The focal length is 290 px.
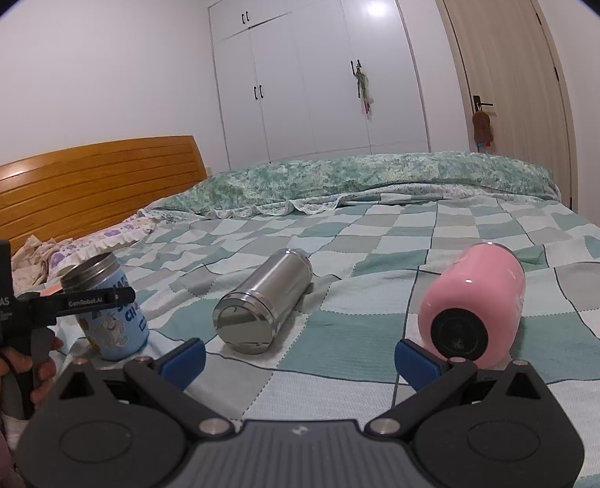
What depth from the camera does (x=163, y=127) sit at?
75.82 inches

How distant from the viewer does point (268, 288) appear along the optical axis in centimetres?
28.5

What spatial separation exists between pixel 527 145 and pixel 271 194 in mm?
1855

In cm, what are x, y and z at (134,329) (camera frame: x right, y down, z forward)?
(-19.0, 9.4, 28.3)

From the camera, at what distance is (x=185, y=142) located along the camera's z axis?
81.38 inches

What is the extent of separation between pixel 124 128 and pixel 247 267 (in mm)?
1763

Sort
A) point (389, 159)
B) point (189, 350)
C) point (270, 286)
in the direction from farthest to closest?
point (389, 159) → point (270, 286) → point (189, 350)

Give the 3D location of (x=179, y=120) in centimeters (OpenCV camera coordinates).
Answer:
(-96.1, -101.3, 206.0)

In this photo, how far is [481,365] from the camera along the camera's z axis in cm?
16.9

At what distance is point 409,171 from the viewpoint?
36.04 inches

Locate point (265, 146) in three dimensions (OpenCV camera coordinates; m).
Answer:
(-0.302, -0.850, 2.421)

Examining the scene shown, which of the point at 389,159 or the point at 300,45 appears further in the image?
the point at 300,45

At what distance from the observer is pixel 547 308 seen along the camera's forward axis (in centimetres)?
22.0

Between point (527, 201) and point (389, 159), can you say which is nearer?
point (527, 201)

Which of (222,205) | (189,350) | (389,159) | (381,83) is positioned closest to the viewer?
(189,350)

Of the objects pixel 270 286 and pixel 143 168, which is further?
pixel 143 168

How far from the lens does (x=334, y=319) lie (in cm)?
29.6

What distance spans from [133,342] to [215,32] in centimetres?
305.9

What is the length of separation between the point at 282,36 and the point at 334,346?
260.0 cm

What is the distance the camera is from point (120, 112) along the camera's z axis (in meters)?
1.563

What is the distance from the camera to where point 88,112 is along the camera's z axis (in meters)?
1.335

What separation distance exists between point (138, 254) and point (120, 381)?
87.3 cm

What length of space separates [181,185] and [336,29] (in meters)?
1.727
